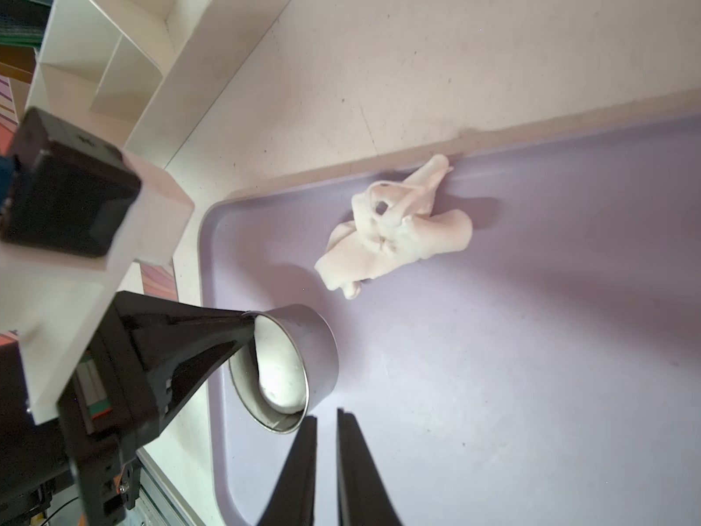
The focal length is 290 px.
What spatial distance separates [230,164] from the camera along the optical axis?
23.8 centimetres

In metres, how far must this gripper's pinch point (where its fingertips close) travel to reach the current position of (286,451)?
0.161

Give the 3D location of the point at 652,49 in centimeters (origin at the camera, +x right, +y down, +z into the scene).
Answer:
(11.0, -7.3, 11.5)

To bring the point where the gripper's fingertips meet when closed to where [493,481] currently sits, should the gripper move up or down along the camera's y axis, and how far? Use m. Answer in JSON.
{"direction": "down", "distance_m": 0.050}

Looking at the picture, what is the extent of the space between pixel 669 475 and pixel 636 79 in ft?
0.461

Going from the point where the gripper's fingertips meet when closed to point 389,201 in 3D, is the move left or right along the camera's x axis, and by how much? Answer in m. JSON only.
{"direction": "right", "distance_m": 0.024}

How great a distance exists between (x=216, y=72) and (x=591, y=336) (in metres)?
0.278

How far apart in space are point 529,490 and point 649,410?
6.0 cm

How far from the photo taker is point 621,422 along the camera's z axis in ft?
0.414

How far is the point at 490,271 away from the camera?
0.478 feet

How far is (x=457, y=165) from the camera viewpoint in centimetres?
14.9

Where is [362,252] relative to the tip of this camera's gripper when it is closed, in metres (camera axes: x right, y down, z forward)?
(0.012, -0.056, 0.071)

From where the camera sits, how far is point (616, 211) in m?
0.123

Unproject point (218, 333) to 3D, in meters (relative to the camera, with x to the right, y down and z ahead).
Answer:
(-0.078, 0.039, 0.168)

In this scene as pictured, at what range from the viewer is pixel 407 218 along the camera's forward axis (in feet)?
0.474

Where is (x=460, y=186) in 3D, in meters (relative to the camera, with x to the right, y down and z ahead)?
(0.053, -0.035, 0.149)

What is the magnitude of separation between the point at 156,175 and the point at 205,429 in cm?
26.2

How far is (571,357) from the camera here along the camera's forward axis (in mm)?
133

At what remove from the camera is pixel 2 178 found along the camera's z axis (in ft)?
0.258

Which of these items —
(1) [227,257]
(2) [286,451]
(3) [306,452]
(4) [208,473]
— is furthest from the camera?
(4) [208,473]

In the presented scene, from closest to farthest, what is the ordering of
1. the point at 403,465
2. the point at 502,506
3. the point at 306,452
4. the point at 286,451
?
the point at 306,452
the point at 502,506
the point at 403,465
the point at 286,451

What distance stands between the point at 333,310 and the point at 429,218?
83 millimetres

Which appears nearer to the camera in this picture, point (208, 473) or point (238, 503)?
point (238, 503)

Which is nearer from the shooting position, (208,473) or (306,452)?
(306,452)

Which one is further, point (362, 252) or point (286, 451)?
point (286, 451)

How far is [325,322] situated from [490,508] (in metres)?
0.125

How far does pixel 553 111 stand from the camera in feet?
0.427
